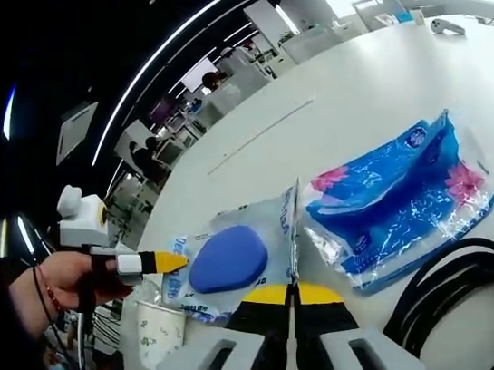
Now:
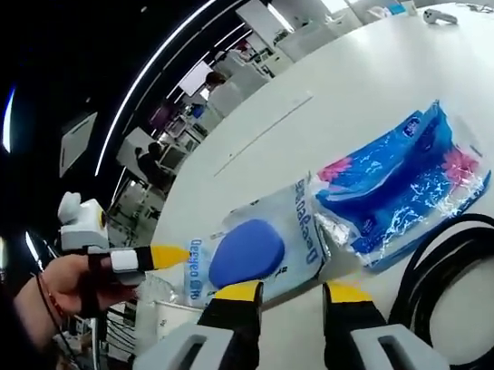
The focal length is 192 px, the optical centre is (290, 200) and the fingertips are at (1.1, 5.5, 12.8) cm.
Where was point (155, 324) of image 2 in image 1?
[136, 325]
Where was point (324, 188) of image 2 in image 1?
[317, 199]
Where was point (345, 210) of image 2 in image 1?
[338, 226]
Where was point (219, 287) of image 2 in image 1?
[198, 290]
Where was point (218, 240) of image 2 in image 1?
[203, 242]
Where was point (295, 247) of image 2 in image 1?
[277, 258]
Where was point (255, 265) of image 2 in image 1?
[236, 272]
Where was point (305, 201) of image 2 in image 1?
[288, 210]
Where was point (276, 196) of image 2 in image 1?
[265, 204]
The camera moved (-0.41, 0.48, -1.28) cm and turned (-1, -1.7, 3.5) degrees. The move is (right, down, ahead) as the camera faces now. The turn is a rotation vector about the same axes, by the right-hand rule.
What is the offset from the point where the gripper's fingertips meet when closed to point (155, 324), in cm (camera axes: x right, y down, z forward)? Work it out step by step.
In image 1: (136, 325)
Lens distortion: too large to triangulate
Depth by eye ≈ 14.6 cm
Right of the camera ≈ -15.9 cm
Down from the camera ≈ 14.7 cm
From the fingertips = (right, down, depth) - fingertips = (-15.9, 14.7, 14.6) - (1.1, 5.5, 12.8) = (-17.0, 9.2, 1.8) cm
Between the fingers? no
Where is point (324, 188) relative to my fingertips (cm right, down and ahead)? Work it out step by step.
In image 1: (317, 199)
Lens distortion: small
Corrected for the turn = (317, 199) rotated by (1, 1.7, -3.5) degrees = (323, 194)
Shift in y = 194 - 188 = 6 px, too small to triangulate
Depth by eye ≈ 16.2 cm
Right of the camera = (x - centre x) × depth / focal length = (324 - 290) × 16.2 / 192 = 2.9 cm
Down from the camera = (y - centre y) × depth / focal length = (188 - 200) × 16.2 / 192 = -1.0 cm
From the fingertips = (right, down, depth) - fingertips = (2.9, -1.0, 16.2) - (1.1, 5.5, 12.8) = (1.8, -6.5, 3.4) cm
Between the fingers? no
